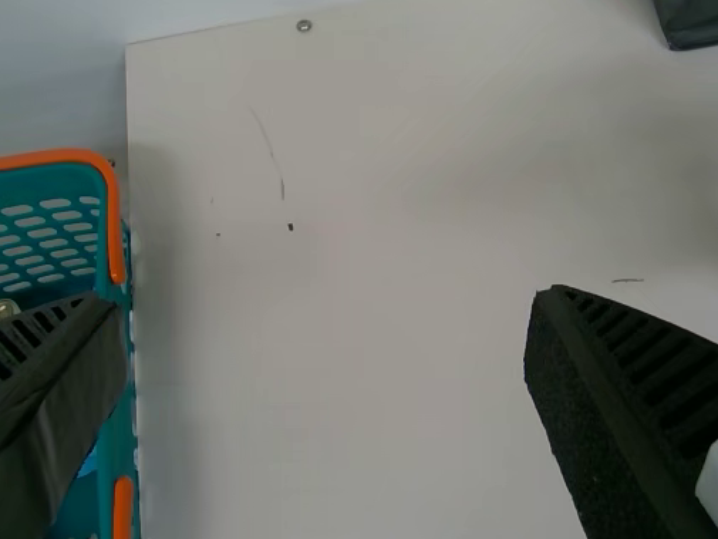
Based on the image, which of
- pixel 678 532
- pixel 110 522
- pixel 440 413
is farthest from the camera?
pixel 440 413

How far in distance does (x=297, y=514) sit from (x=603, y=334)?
1.022 ft

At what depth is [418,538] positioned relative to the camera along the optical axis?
1.152ft

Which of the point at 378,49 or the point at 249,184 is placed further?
the point at 378,49

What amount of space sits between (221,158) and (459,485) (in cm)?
31.2

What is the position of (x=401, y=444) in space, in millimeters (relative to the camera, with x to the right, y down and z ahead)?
(28, 116, 372)

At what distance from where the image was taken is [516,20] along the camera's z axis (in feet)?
1.63

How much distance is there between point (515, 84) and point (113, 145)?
17.44 inches

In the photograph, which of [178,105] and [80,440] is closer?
[80,440]

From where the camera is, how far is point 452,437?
0.37m

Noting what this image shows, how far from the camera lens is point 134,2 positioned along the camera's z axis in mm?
473

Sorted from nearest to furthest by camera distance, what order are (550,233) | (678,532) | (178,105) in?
(678,532), (550,233), (178,105)

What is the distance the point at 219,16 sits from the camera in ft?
1.65

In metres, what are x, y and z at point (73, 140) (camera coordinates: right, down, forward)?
(-0.316, -0.143, 0.609)

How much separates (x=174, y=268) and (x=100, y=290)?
77mm

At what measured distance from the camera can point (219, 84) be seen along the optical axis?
0.49 metres

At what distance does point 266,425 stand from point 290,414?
0.059 ft

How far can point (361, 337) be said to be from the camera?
401 millimetres

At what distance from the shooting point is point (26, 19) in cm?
46.8

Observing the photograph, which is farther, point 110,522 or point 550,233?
point 550,233

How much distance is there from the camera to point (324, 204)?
442 mm

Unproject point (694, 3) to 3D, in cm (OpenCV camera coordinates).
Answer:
(27.8, -22.0, 44.6)

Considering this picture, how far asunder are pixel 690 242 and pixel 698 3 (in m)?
0.20
